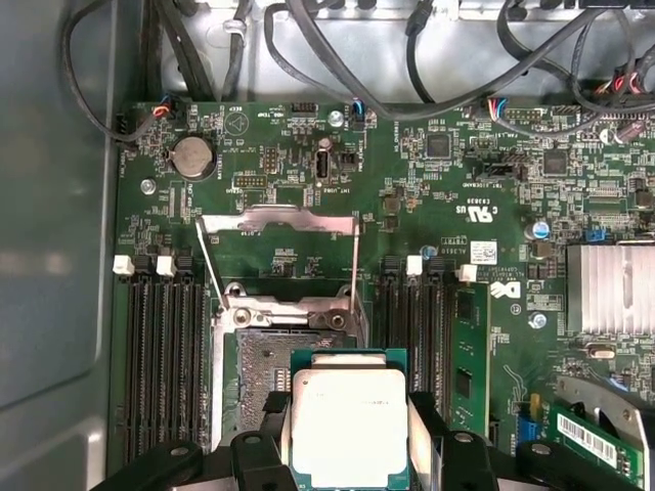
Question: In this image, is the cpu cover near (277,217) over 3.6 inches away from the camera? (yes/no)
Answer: Yes

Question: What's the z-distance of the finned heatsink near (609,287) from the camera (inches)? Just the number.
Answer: 7.3

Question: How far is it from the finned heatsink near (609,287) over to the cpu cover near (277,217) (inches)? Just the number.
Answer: 6.3

